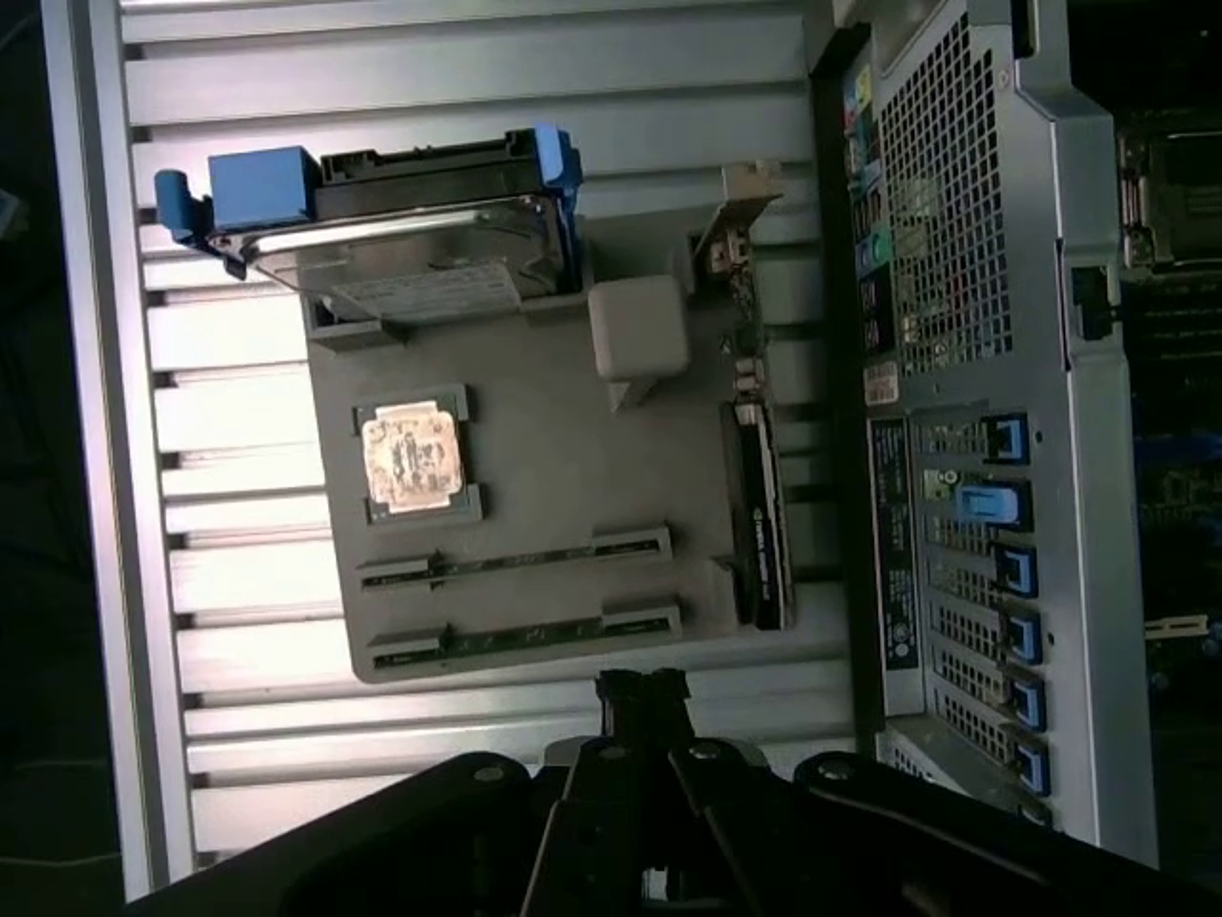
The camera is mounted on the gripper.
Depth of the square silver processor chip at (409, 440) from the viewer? 347 millimetres.
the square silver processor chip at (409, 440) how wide Best guess: 43 millimetres.
